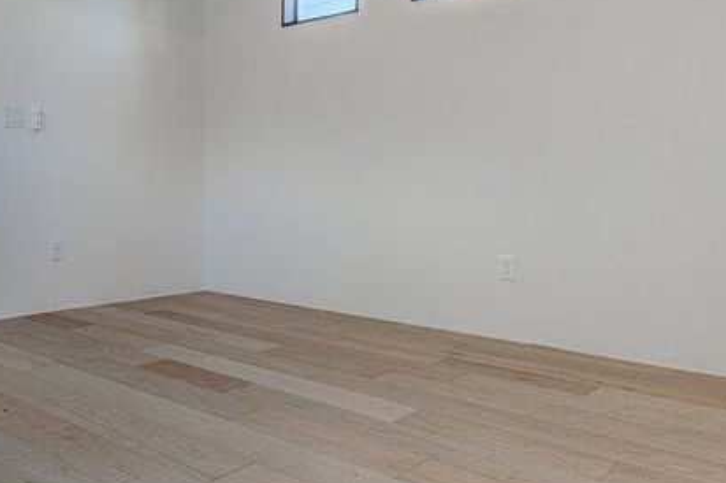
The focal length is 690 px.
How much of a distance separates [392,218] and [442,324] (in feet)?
2.21

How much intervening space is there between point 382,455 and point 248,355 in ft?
4.16

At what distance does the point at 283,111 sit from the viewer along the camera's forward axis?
454 centimetres

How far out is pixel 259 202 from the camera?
4700mm

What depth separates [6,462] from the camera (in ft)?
6.06

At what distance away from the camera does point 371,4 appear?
4.09 m

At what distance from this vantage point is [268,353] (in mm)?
3212

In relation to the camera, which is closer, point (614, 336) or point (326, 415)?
point (326, 415)

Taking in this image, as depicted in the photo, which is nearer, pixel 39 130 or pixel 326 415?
pixel 326 415

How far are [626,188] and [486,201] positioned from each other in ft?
2.27

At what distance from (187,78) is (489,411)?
11.2ft

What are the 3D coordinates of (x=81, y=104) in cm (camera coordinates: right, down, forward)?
(-177, -85, 414)

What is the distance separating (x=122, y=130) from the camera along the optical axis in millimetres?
4399

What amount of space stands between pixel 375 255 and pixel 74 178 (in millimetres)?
1919

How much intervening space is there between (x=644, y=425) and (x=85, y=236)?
3307 mm

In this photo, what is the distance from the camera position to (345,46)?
423 centimetres

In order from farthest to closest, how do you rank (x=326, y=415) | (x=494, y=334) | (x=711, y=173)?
(x=494, y=334) → (x=711, y=173) → (x=326, y=415)

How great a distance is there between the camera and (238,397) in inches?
99.7

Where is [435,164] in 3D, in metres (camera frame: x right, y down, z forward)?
(0.37, -0.42, 3.88)

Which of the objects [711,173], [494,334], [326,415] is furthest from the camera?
[494,334]

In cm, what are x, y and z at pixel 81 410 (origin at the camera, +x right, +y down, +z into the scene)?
(-99, 59, 231)

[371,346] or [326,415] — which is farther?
[371,346]

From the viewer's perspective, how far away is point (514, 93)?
359cm
